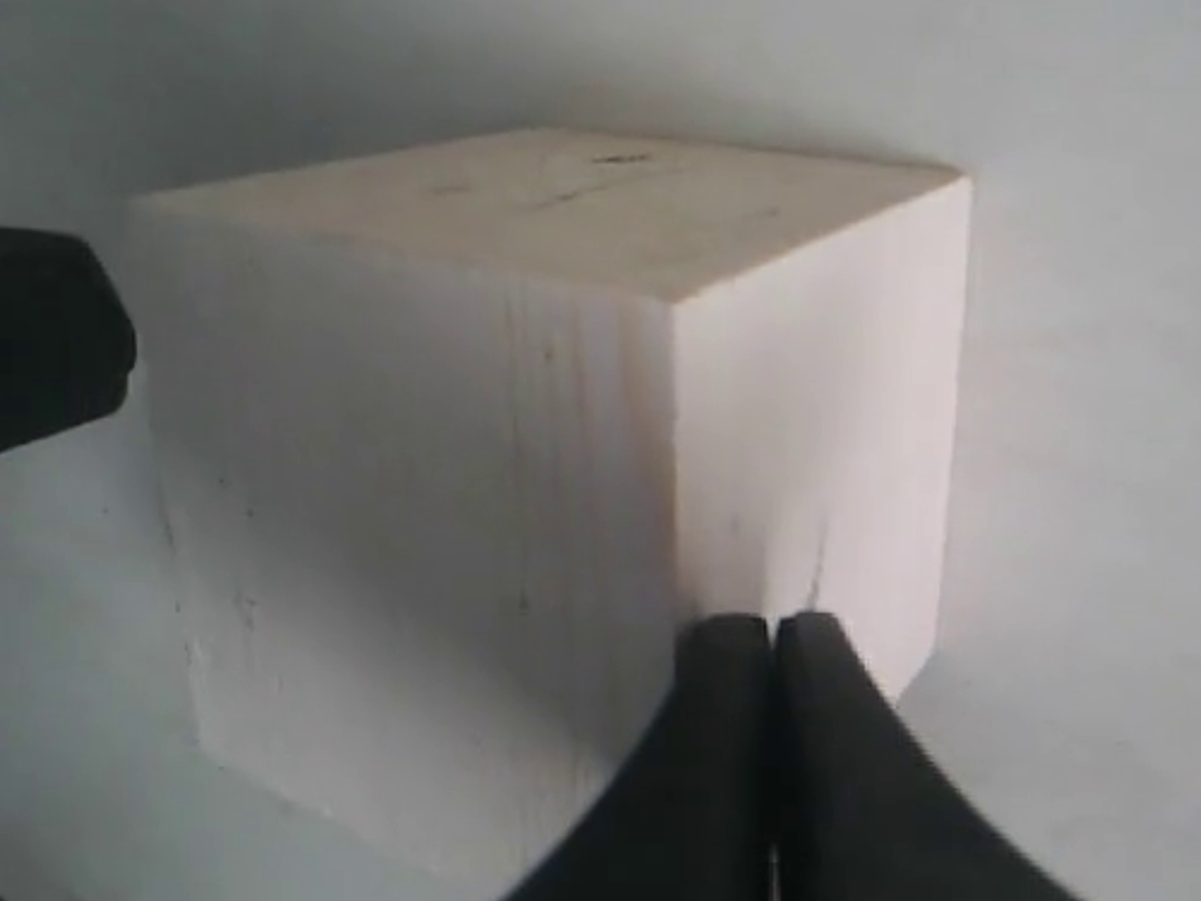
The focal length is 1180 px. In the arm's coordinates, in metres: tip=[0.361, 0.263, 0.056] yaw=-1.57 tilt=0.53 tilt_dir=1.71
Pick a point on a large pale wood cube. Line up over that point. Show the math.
Large pale wood cube: pixel (517, 402)
Spot straight below the gripper: (1009, 429)
Gap right in the image ≈ -0.028 m
Gap up in the image ≈ 0.028 m
Image right, in the arm's axes = (cos(yaw), sin(yaw)) = (cos(-1.57), sin(-1.57)) = (0.001, -1.000)
Image up, in the arm's axes = (-sin(yaw), cos(yaw)) = (1.000, 0.001)
Move = gap right × image right + gap up × image up = -0.028 × (0.001, -1.000) + 0.028 × (1.000, 0.001) = (0.028, 0.028) m
Goal = tip + move = (0.361, 0.263) + (0.028, 0.028) = (0.389, 0.291) m
Length of the move = √(0.028² + 0.028²) = 0.040 m
Lined up before the move (within 0.02 m)? 0.040 ≥ 0.02, so no
